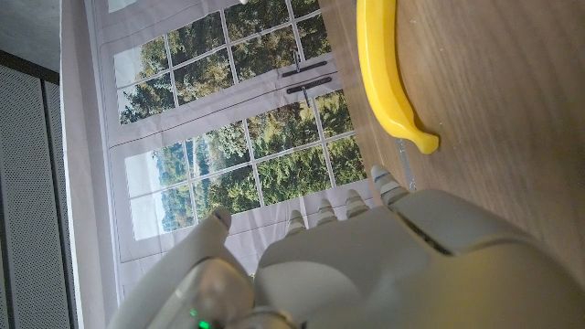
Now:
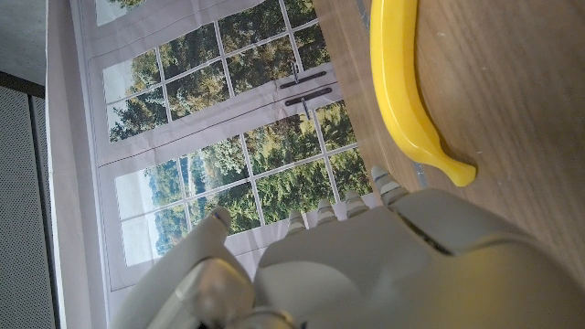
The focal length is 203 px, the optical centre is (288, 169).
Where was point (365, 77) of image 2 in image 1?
[359, 64]
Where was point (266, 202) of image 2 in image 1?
[266, 185]
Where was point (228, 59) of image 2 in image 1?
[233, 47]
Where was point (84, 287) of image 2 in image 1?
[96, 258]
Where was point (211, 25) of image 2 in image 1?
[217, 13]
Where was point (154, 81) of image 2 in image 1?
[162, 67]
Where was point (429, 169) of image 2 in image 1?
[405, 144]
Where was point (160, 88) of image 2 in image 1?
[168, 74]
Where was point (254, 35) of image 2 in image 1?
[259, 24]
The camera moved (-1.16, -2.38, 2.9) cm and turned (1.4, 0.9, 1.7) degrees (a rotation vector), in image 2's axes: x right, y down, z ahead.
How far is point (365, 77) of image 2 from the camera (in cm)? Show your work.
Same point in image 1: (359, 64)
Lens distortion: small, but non-square pixels can throw off triangulation
Estimated depth: about 32.4 cm
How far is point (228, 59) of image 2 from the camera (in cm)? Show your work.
Same point in image 1: (233, 47)
Lens distortion: small, but non-square pixels can throw off triangulation
Estimated depth: about 57.9 cm
